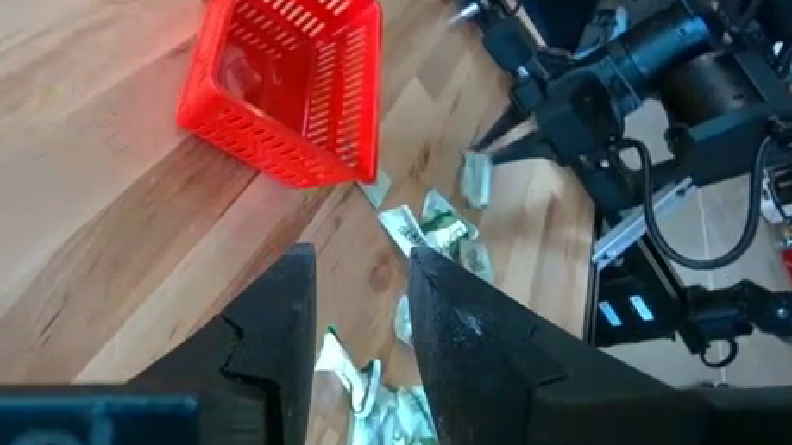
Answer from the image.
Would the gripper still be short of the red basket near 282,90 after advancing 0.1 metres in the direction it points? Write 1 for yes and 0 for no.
1

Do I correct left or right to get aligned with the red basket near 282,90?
left

